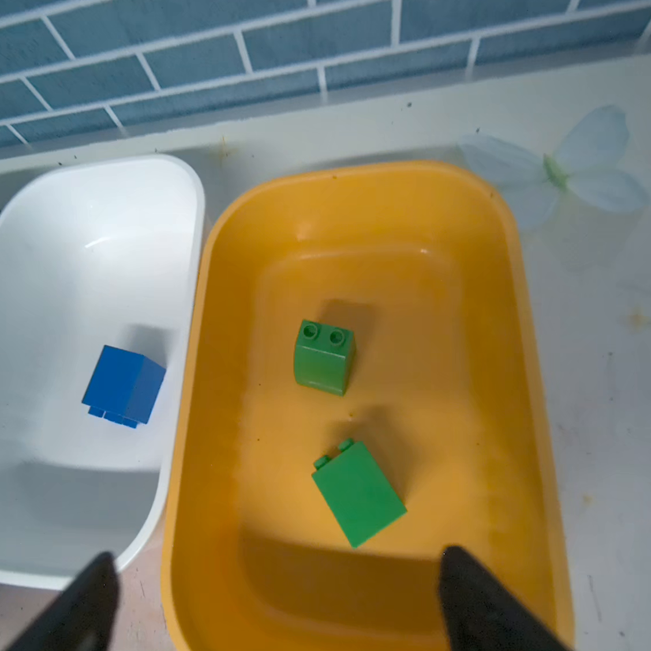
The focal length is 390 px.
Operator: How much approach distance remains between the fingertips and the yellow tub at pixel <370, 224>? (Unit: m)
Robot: 0.197 metres
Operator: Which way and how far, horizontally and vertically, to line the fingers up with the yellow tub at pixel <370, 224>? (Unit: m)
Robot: right: 0.066 metres / up: 0.039 metres
